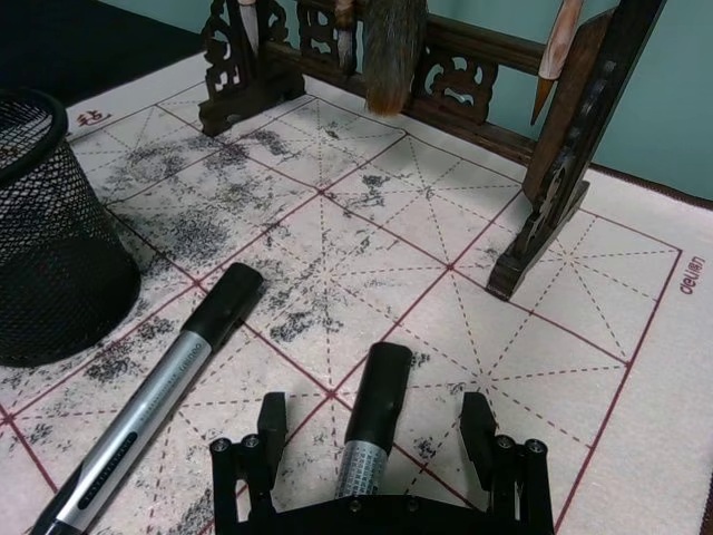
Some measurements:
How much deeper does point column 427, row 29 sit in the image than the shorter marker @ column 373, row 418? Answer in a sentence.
Point column 427, row 29 is farther from the camera than the shorter marker @ column 373, row 418 by 0.05 metres.

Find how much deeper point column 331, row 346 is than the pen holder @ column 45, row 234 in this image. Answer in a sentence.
Point column 331, row 346 is farther from the camera than the pen holder @ column 45, row 234 by 0.04 metres.

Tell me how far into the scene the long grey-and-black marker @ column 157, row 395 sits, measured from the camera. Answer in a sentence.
The range from the camera to the long grey-and-black marker @ column 157, row 395 is 0.18 metres.

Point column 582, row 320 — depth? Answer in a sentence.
Point column 582, row 320 lies at roughly 0.22 metres from the camera.

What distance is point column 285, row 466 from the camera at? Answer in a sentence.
The depth of point column 285, row 466 is 0.18 metres.

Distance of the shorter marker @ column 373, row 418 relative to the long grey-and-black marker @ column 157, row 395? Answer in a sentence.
The shorter marker @ column 373, row 418 lies at a distance from the long grey-and-black marker @ column 157, row 395 of about 0.09 metres.

